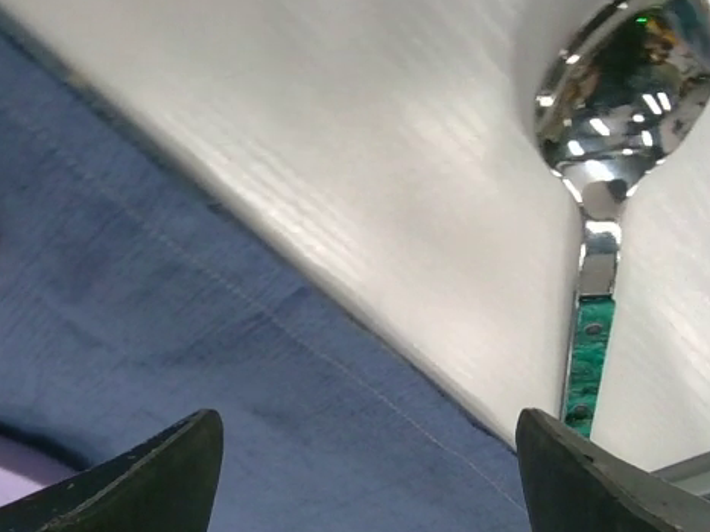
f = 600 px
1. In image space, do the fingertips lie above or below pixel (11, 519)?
Above.
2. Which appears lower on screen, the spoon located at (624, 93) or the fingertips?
The fingertips.
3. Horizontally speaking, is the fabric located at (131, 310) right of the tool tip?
No.
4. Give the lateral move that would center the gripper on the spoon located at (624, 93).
58 millimetres to the right.
